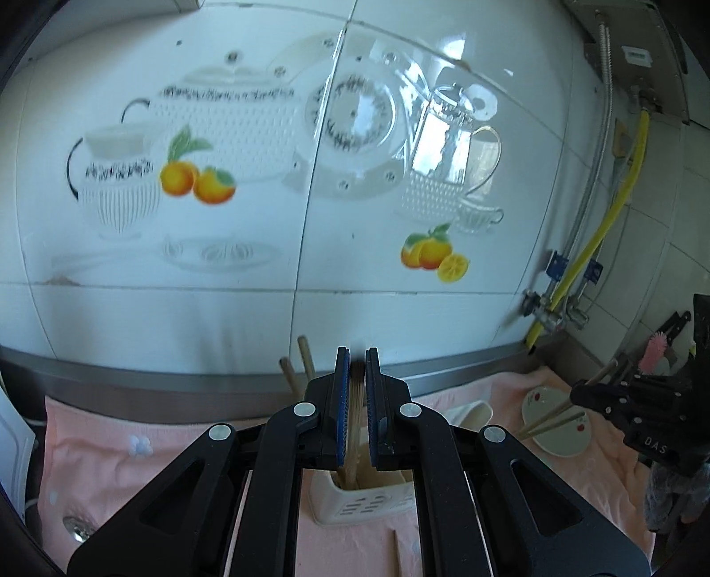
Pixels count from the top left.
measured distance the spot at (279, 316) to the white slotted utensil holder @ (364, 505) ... 8.0 in.
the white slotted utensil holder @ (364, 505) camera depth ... 7.7 in.
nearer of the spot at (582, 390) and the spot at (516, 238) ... The spot at (582, 390).
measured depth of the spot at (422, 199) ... 9.7 in.
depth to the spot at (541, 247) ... 13.8 in.
